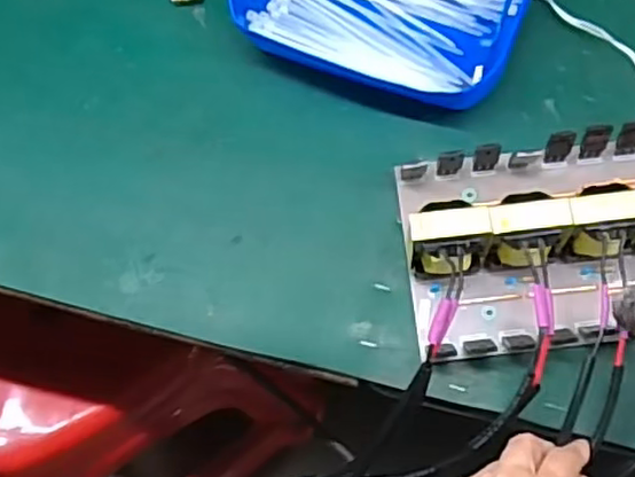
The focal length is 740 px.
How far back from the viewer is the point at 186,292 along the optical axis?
471 mm

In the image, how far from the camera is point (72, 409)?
728mm

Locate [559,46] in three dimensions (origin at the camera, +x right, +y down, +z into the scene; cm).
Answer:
(16.6, -13.0, 49.7)

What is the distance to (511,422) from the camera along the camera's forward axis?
385 millimetres

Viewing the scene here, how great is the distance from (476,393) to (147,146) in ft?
0.894

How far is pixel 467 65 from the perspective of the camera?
498 millimetres

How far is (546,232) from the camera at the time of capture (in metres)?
0.403

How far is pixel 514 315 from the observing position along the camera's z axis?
437mm

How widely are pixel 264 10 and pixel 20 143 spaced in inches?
7.50

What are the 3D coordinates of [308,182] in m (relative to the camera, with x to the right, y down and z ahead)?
(-0.004, -0.036, 0.489)

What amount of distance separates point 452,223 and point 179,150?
20.2cm

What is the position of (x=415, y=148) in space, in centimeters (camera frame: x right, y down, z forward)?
(6.6, -5.8, 48.4)

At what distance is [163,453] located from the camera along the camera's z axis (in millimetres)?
1110

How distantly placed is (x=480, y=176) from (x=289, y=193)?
0.409 ft

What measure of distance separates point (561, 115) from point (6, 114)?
1.239 feet

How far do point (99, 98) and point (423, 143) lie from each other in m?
0.227

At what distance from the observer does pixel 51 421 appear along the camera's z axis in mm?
723

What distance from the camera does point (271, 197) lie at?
48.8 cm
